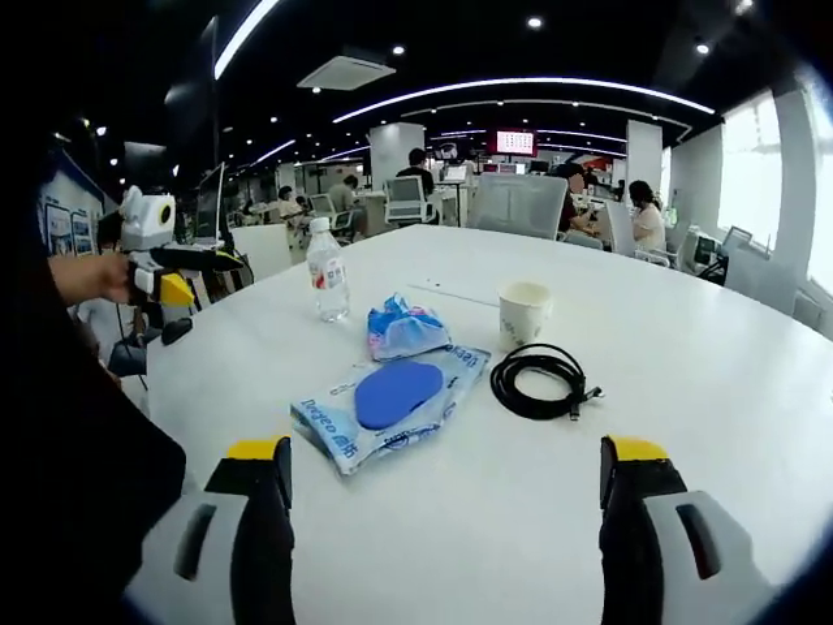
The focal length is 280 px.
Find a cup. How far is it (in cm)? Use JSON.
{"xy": [518, 309], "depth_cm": 33.6}
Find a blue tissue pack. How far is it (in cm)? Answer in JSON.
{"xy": [326, 417], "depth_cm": 26.3}
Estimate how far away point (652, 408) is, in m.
0.256
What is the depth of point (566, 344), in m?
0.389
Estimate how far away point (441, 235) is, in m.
1.050
